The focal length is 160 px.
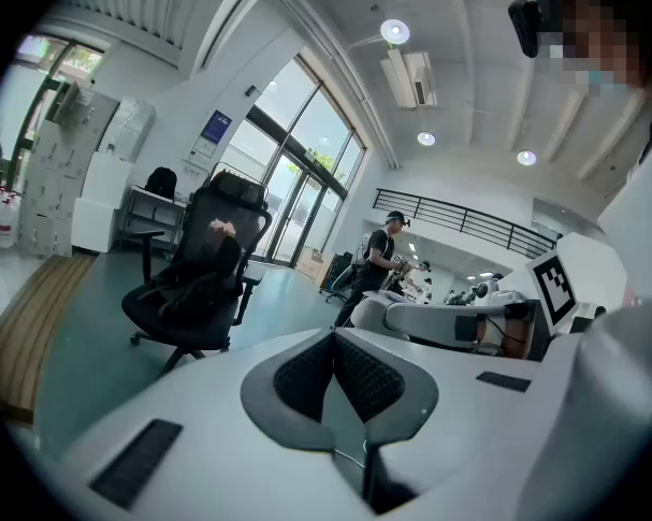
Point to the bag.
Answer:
(202, 275)

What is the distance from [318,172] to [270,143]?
4.613 ft

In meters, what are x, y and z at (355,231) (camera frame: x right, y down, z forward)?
(1.011, -1.011, 5.517)

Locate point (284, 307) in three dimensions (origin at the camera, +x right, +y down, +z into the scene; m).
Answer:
(-0.604, 0.686, 2.272)

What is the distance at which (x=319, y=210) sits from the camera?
14.312ft

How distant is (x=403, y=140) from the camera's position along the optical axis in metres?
4.47

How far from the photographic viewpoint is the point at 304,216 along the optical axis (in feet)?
13.37

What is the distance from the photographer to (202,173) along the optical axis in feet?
5.98

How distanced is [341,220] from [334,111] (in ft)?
10.44

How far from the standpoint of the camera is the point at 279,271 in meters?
3.84

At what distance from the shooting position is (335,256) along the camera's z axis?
3677 mm

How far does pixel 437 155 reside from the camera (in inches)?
172.69

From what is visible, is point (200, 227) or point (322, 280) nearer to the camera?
point (200, 227)

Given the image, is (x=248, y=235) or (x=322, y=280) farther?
(x=322, y=280)

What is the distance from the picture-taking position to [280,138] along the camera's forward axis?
8.847 feet

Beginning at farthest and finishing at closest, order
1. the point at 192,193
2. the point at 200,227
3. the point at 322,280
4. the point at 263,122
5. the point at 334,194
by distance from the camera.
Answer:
the point at 334,194 → the point at 322,280 → the point at 263,122 → the point at 192,193 → the point at 200,227

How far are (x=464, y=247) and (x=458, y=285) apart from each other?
360.3cm

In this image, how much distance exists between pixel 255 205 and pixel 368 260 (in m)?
1.29
